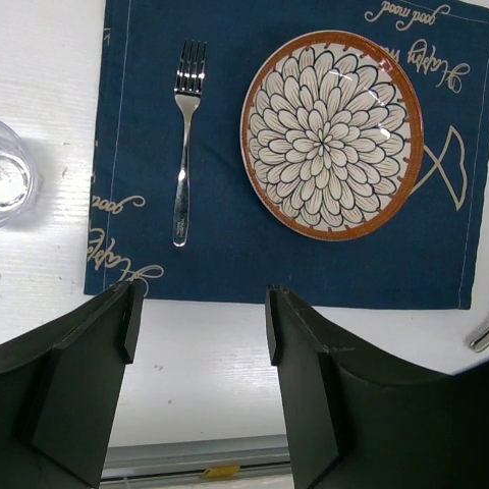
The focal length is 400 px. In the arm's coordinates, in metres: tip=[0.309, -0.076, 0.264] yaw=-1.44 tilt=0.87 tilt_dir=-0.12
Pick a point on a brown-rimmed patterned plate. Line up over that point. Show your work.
Brown-rimmed patterned plate: pixel (331, 137)
Going straight down, the gripper lands at: (139, 252)
Offset right in the picture ≈ 0.202 m
Offset up in the picture ≈ 0.123 m
Picture right, in the arm's axes = (cos(yaw), sin(yaw)) = (cos(-1.44), sin(-1.44)) = (0.130, -0.991)
Picture up, in the arm's axes = (-sin(yaw), cos(yaw)) = (0.991, 0.130)
Move = offset right × picture right + offset up × picture up = 0.202 × (0.130, -0.991) + 0.123 × (0.991, 0.130) = (0.148, -0.184) m
Target = tip + move = (0.309, -0.076) + (0.148, -0.184) = (0.457, -0.260) m
Length of the move = √(0.148² + (-0.184)²) = 0.236 m
Already lined up (within 0.02 m)? 0.236 ≥ 0.02, so no
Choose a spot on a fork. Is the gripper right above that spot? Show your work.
Fork: pixel (191, 73)
Going straight down, the gripper lands at: (139, 252)
Offset right in the picture ≈ 0.049 m
Offset up in the picture ≈ 0.174 m
Picture right, in the arm's axes = (cos(yaw), sin(yaw)) = (cos(-1.44), sin(-1.44)) = (0.130, -0.991)
Picture up, in the arm's axes = (-sin(yaw), cos(yaw)) = (0.991, 0.130)
Move = offset right × picture right + offset up × picture up = 0.049 × (0.130, -0.991) + 0.174 × (0.991, 0.130) = (0.179, -0.026) m
Target = tip + move = (0.309, -0.076) + (0.179, -0.026) = (0.488, -0.102) m
Length of the move = √(0.179² + (-0.026)²) = 0.181 m
Lined up (within 0.02 m)? 0.181 ≥ 0.02, so no
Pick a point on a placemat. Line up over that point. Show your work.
Placemat: pixel (415, 264)
Going straight down, the gripper lands at: (139, 252)
Offset right in the picture ≈ 0.325 m
Offset up in the picture ≈ -0.019 m
Picture right, in the arm's axes = (cos(yaw), sin(yaw)) = (cos(-1.44), sin(-1.44)) = (0.130, -0.991)
Picture up, in the arm's axes = (-sin(yaw), cos(yaw)) = (0.991, 0.130)
Move = offset right × picture right + offset up × picture up = 0.325 × (0.130, -0.991) + (-0.019) × (0.991, 0.130) = (0.023, -0.325) m
Target = tip + move = (0.309, -0.076) + (0.023, -0.325) = (0.332, -0.401) m
Length of the move = √(0.023² + (-0.325)²) = 0.326 m
Already lined up (within 0.02 m)? 0.326 ≥ 0.02, so no
